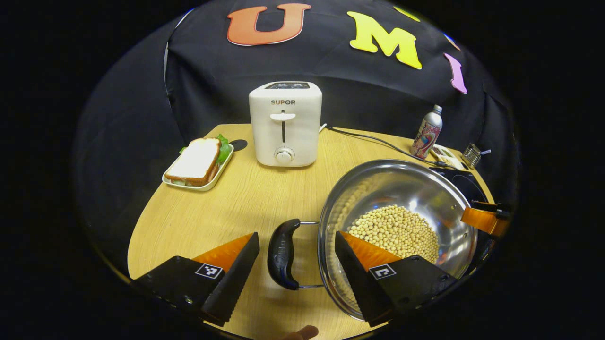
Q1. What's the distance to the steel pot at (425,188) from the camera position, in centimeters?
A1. Depth: 19.2 cm.

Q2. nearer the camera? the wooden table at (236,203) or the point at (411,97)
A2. Closer: the wooden table at (236,203)

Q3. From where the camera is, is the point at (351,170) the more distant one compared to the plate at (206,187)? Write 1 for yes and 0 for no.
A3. 0

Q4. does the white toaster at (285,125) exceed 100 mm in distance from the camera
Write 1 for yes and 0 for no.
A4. 1

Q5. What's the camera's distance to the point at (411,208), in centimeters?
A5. Around 20.4 cm.

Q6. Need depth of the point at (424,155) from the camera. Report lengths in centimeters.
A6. It's about 32.8 cm away.

